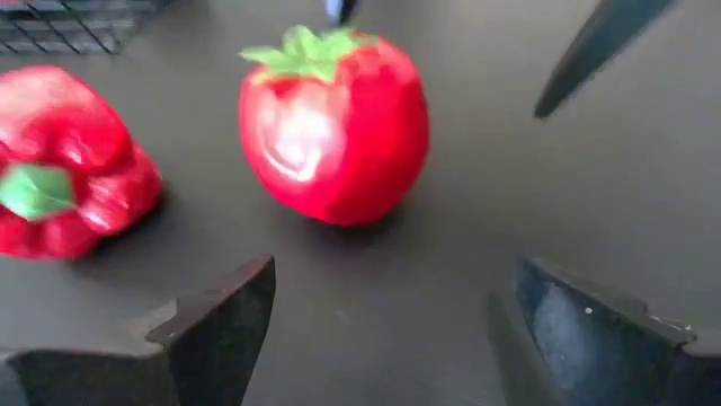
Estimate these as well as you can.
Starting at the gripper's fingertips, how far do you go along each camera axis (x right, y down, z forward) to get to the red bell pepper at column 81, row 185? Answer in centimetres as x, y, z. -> (-11.6, -2.7, 2.6)
